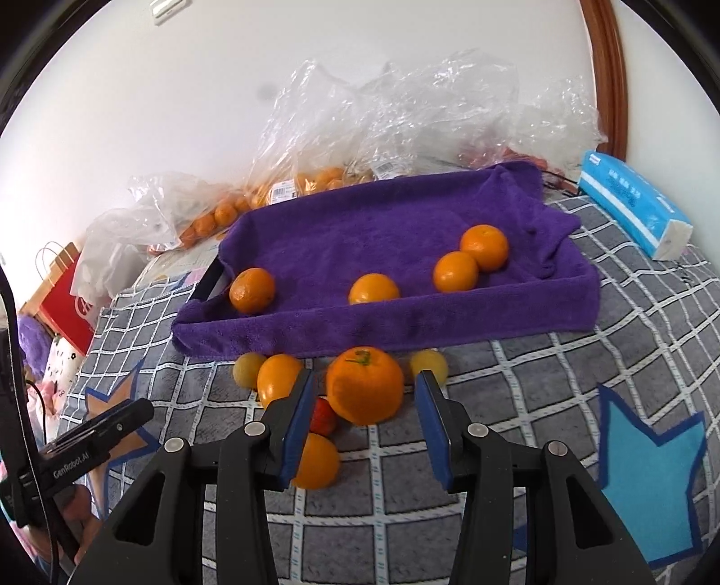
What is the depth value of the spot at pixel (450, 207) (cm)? That's 28.2 cm.
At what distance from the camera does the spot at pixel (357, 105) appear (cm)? 33.1 cm or so.
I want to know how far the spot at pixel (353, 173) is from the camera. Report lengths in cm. The depth is 32.7 cm.
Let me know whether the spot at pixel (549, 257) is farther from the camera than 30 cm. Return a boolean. False
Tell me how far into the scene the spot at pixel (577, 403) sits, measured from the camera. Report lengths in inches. It's roughly 4.7 in from the lens.
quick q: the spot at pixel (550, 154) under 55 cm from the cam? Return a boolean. True
